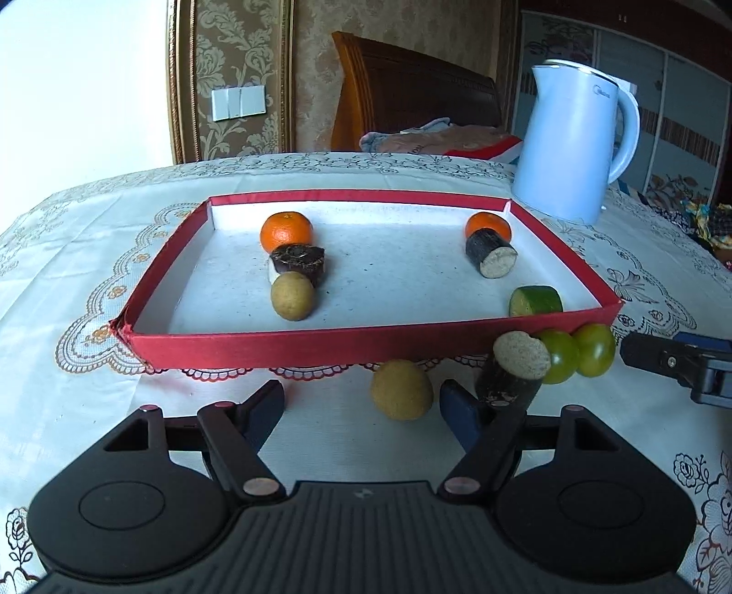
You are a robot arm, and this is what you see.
what depth is the spot at pixel (223, 28) at
(Unit: cm)

around 62.6 centimeters

depth of the spot at pixel (352, 38)
(Unit: cm)

around 98.3 centimeters

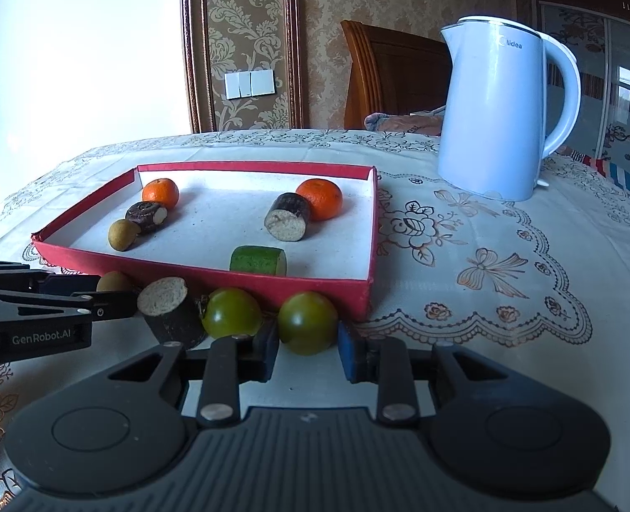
what depth is the spot at pixel (212, 459) at
(Unit: cm)

around 4.3 centimeters

depth of the spot at pixel (84, 58)
(Unit: cm)

around 62.3 centimeters

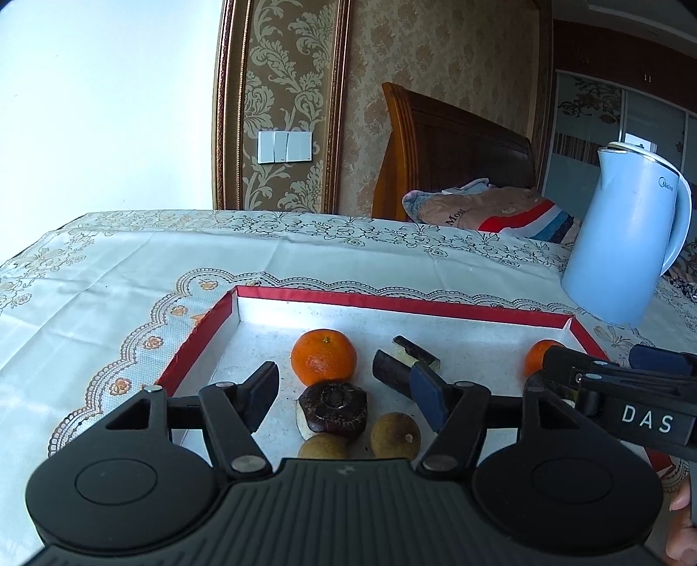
what depth is the spot at pixel (330, 91) at
(Unit: cm)

around 85.5 centimeters

depth of the spot at pixel (516, 504)
(Unit: cm)

around 4.3 centimeters

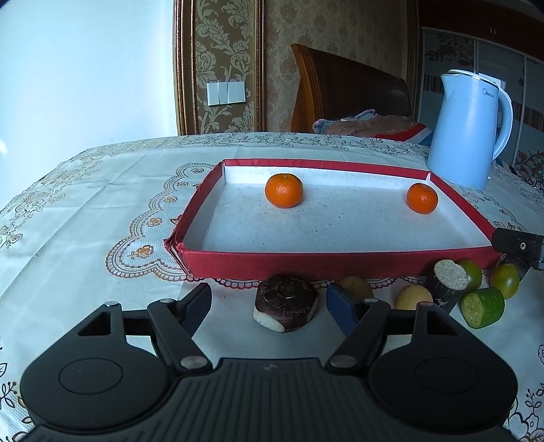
what depth is the spot at pixel (282, 435) at
(Unit: cm)

around 3.7 centimeters

depth of the spot at pixel (188, 268)
(Unit: cm)

around 18.1 centimeters

